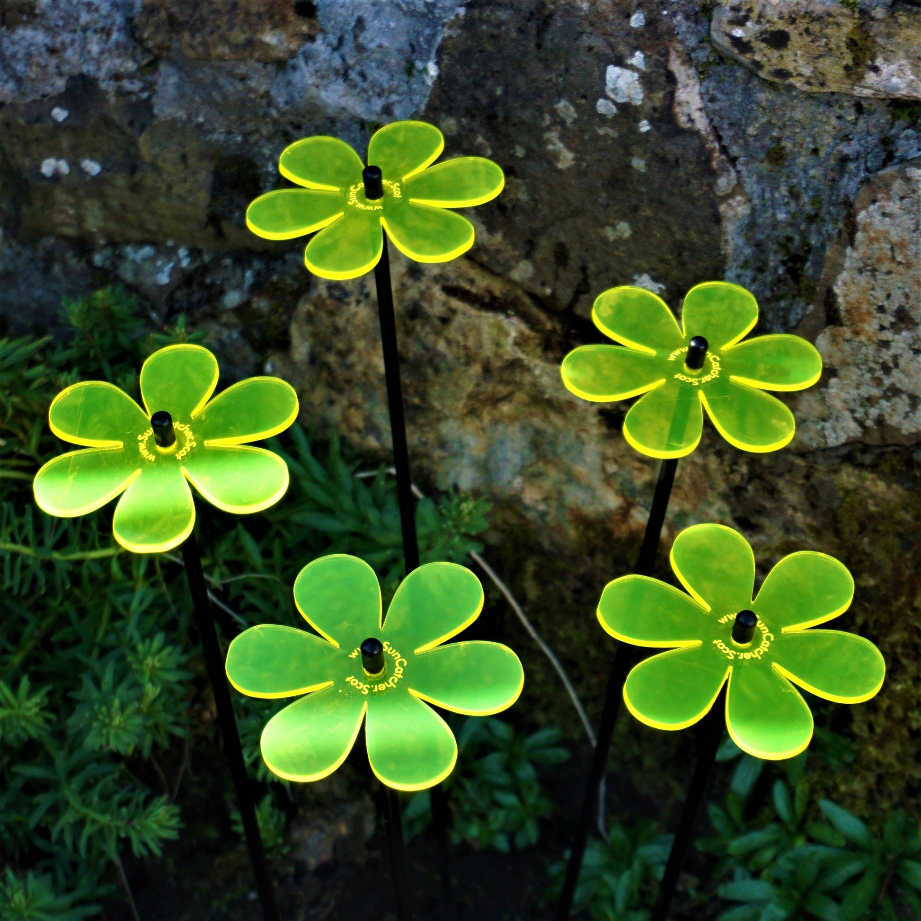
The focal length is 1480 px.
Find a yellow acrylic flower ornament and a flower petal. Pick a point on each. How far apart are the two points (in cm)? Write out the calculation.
Yellow acrylic flower ornament: at (373, 673), depth: about 49.1 cm
Flower petal: at (468, 677), depth: about 50.6 cm
Gap across the image: about 3.2 cm
Depth gap = 50.6 - 49.1 = 1.5 cm
Total distance = sqrt(gap across the image^2 + depth gap^2) = sqrt(3.2^2 + 1.5^2) = 3.5 cm
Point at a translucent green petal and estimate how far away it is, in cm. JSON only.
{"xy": [280, 661], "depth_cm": 51.0}
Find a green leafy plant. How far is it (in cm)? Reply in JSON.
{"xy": [495, 784], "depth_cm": 73.1}
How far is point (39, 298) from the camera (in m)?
0.715
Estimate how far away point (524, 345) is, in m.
0.656
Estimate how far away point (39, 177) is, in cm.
69.0
